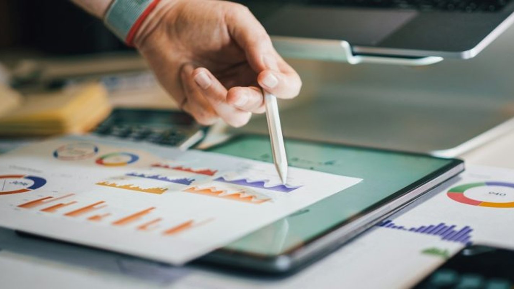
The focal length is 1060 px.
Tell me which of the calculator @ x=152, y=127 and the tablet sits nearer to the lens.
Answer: The tablet, I think.
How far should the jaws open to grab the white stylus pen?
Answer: Looks like 1.0 cm.
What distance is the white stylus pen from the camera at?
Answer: Looks like 82.2 cm.
